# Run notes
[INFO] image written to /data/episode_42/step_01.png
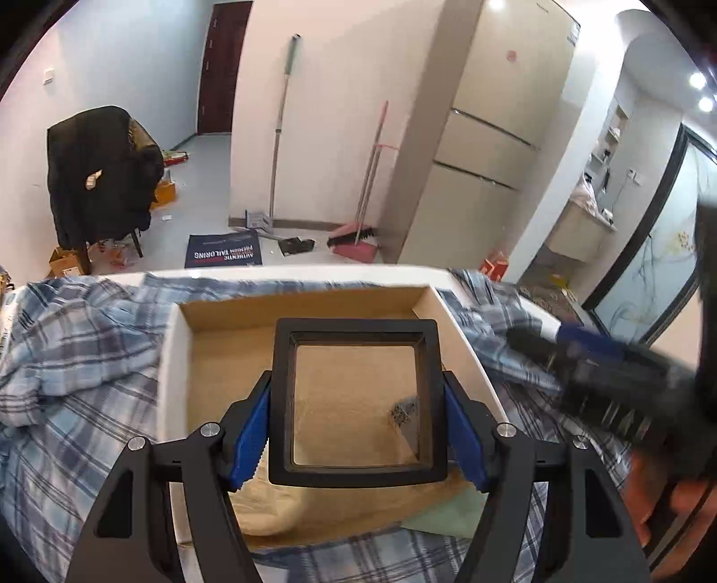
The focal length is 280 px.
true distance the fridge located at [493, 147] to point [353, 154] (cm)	75
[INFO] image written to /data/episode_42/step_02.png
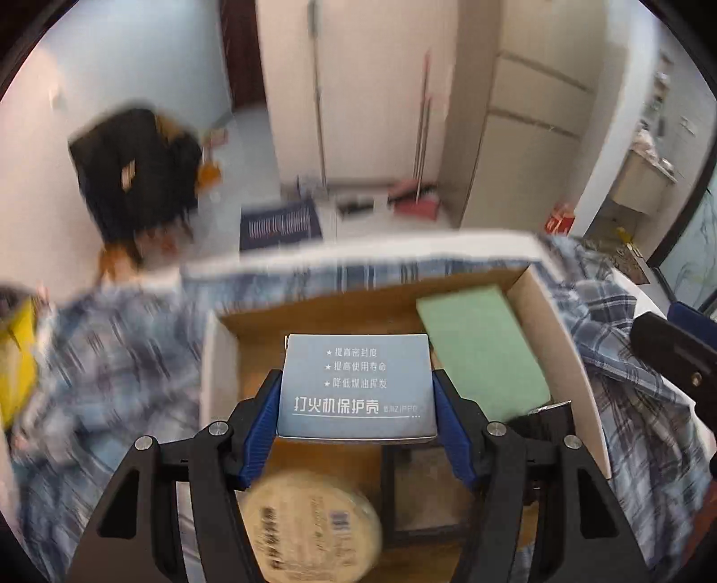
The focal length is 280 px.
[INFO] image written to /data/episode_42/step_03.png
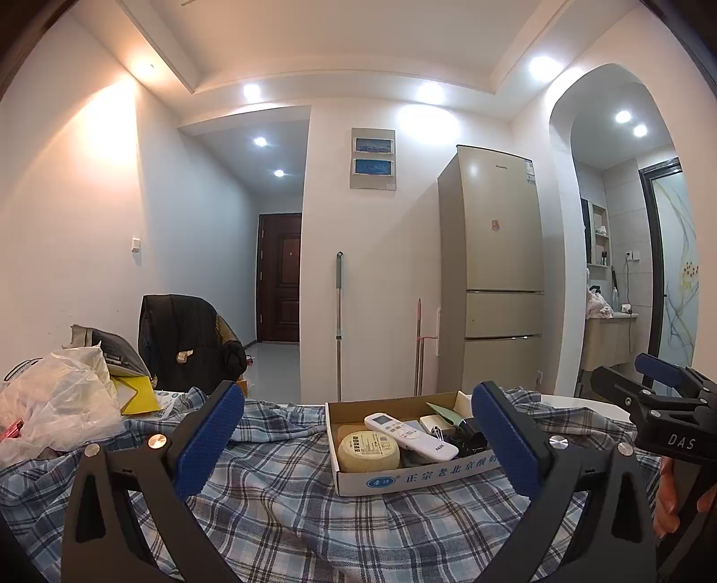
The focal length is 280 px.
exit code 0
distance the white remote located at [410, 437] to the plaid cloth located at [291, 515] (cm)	18
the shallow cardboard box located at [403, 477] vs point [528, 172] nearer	shallow cardboard box located at [403, 477]
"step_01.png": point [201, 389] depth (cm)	19
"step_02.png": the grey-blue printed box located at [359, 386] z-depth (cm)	11
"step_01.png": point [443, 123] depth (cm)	91
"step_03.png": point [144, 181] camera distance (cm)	148
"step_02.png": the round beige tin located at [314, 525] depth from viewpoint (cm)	9
